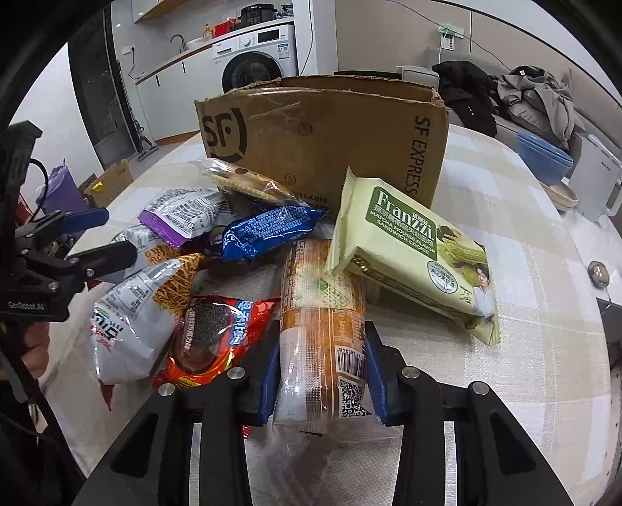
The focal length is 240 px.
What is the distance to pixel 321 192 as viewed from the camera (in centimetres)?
18.7

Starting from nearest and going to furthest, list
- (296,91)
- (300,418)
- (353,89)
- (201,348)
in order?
(300,418) → (201,348) → (296,91) → (353,89)

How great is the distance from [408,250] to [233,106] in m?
0.181

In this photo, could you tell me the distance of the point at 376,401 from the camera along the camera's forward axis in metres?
0.076

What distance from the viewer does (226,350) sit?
0.107 m

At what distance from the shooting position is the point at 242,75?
145.8 centimetres

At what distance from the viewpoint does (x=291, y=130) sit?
0.518 feet

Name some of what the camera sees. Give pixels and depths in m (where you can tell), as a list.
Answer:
- brown SF Express cardboard box (330, 136): 0.150 m
- blue foil packet (268, 233): 0.149 m
- dark round cookie (209, 334): 0.111 m
- white noodle-snack bag (136, 303)
- purple-edged white bag (182, 218): 0.153 m
- long orange-and-clear plastic biscuit pack (324, 311)

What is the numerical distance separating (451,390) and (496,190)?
1.026ft

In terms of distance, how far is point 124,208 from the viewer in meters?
0.292

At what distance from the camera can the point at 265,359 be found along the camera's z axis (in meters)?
0.088

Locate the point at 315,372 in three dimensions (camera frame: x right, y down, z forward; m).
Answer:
(-0.002, 0.042, 0.092)

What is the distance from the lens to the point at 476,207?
22.9 centimetres

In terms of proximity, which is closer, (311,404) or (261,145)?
(311,404)

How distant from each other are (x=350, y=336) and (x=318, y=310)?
0.020m

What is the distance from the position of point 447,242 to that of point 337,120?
0.110 meters

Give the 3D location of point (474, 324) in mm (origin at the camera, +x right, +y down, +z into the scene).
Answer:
(98, 34, 126)

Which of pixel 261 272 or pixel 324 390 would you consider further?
pixel 261 272
